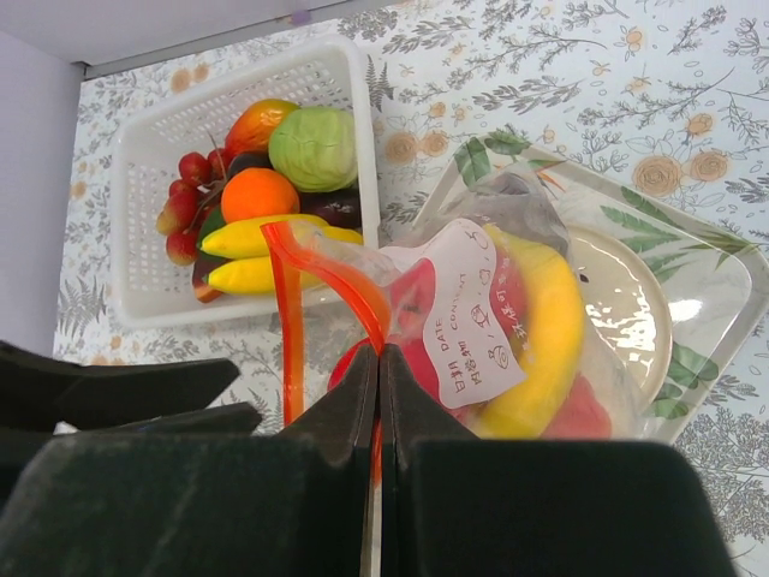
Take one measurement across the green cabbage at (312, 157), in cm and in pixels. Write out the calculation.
Actual size ≈ 8.0 cm
Endpoints: (308, 107), (315, 191)
Size in pixels = √((315 − 308)² + (191 − 107)²) = 84 px
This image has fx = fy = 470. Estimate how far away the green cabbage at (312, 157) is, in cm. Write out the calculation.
Distance from the camera = focal length × actual size ÷ size in pixels = 470 × 8.0 ÷ 84 = 44.8 cm
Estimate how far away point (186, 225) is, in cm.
53.9
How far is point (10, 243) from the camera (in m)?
0.739
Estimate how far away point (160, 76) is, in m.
0.715
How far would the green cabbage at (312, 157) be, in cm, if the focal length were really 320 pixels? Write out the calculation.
Distance from the camera = focal length × actual size ÷ size in pixels = 320 × 8.0 ÷ 84 = 30.5 cm
